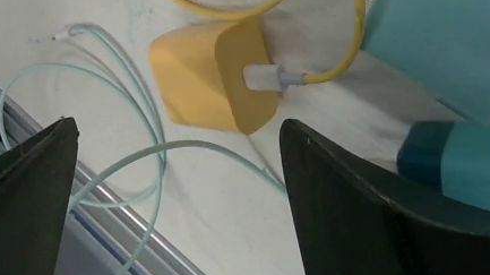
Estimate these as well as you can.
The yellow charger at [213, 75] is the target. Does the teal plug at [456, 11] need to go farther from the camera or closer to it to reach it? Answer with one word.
Farther

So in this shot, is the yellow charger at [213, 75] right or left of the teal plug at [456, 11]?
Left

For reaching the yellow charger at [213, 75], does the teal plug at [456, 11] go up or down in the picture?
Down

